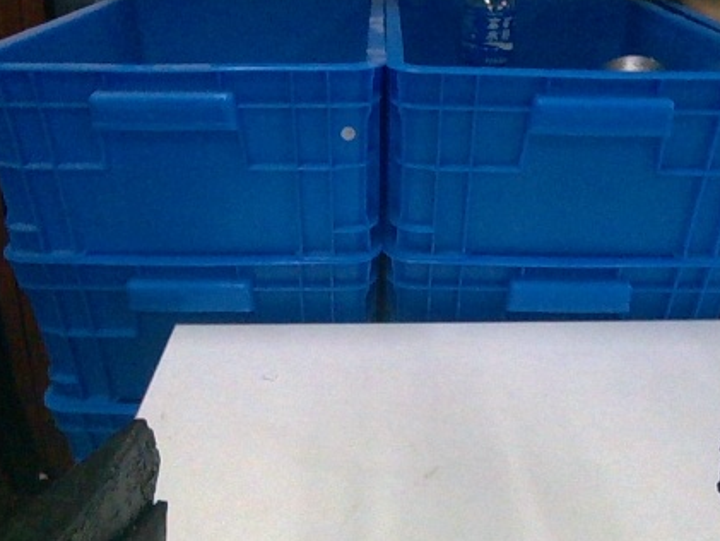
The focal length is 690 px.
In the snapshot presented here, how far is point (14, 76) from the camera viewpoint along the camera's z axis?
0.504m

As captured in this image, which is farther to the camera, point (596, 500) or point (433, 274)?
point (433, 274)

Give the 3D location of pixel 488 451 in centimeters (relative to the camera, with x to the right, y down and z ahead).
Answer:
(8.5, 12.0, 45.4)

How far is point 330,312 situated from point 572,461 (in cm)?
24.2

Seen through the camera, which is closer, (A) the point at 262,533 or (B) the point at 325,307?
(A) the point at 262,533

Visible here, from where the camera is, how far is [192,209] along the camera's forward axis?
0.554 metres

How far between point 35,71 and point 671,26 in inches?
24.61

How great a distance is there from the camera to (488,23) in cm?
79.1

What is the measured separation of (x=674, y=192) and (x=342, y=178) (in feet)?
0.873

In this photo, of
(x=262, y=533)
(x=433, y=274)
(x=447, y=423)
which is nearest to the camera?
(x=262, y=533)

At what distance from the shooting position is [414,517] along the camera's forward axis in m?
0.405

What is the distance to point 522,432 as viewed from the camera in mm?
470

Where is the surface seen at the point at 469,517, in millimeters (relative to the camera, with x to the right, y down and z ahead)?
(65, 147, 404)

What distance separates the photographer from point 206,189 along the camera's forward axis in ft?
1.787

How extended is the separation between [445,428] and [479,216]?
18.2 cm

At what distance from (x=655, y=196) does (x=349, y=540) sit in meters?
0.360

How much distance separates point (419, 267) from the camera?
1.925 feet

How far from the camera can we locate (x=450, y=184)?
550 millimetres

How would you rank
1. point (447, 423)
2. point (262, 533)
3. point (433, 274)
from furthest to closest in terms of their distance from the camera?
point (433, 274)
point (447, 423)
point (262, 533)

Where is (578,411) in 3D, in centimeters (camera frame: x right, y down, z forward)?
(15.7, 10.1, 48.7)

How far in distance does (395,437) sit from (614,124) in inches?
10.92

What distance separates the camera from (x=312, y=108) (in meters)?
0.513
